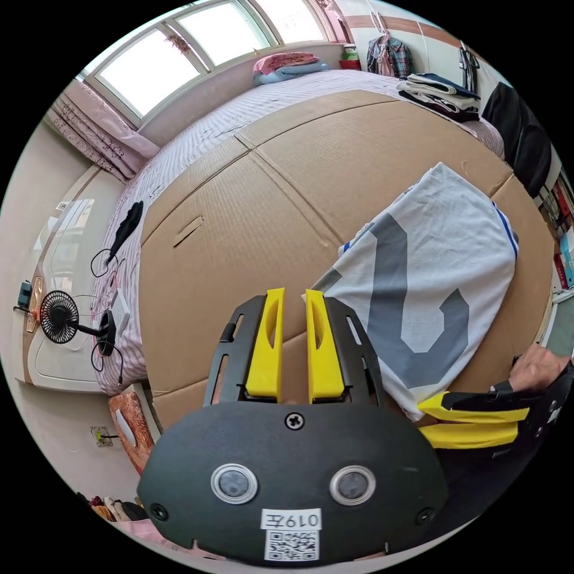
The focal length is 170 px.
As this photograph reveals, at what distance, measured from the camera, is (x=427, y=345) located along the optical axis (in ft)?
0.584

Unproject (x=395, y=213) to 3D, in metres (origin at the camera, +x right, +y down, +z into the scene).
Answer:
(0.160, -0.119, 0.209)

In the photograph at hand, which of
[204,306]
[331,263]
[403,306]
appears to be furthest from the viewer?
[204,306]

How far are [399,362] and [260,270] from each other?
263 mm

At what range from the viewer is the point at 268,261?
29.4 centimetres

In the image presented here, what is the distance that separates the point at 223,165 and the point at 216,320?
0.524 m

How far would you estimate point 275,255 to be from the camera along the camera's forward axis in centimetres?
29.2

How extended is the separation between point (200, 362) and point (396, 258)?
387 mm

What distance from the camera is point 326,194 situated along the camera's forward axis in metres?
0.294

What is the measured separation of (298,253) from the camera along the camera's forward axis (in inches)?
10.98

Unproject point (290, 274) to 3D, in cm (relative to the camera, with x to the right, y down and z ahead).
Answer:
(0.1, -3.0, 27.4)

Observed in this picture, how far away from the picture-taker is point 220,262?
0.332 metres

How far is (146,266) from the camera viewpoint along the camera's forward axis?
0.459 metres

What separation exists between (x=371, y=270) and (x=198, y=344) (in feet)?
1.108

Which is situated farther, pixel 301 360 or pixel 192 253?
pixel 192 253

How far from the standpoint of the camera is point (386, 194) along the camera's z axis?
25.5 centimetres

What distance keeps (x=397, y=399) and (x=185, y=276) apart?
479 mm

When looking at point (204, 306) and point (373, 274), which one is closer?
point (373, 274)

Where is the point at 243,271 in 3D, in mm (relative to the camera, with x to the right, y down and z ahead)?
(-86, -39, 306)

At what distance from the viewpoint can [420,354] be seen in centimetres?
18.0

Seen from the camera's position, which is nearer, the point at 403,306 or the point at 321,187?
the point at 403,306

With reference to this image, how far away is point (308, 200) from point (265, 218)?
0.308 feet

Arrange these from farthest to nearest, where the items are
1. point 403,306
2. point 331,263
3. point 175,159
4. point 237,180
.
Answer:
point 175,159, point 237,180, point 331,263, point 403,306
